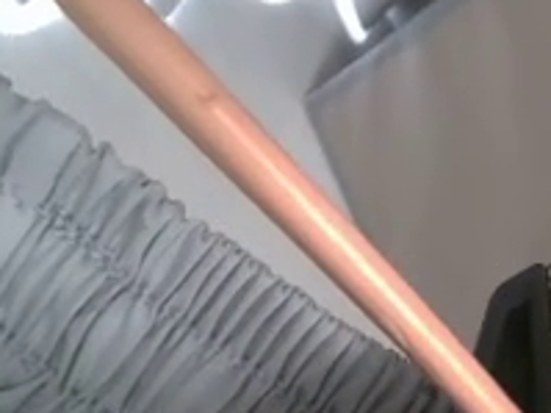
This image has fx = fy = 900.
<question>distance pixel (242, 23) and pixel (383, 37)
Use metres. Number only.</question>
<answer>0.2</answer>
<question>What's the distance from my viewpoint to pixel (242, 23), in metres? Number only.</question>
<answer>1.5</answer>
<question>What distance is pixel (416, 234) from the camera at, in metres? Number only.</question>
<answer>1.4</answer>
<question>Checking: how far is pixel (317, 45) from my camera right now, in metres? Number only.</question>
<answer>1.6</answer>
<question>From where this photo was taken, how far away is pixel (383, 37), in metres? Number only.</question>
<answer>1.5</answer>
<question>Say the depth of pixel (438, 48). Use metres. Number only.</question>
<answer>1.4</answer>
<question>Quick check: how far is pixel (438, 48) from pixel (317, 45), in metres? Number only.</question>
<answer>0.3</answer>
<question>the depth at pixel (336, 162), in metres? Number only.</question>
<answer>1.6</answer>
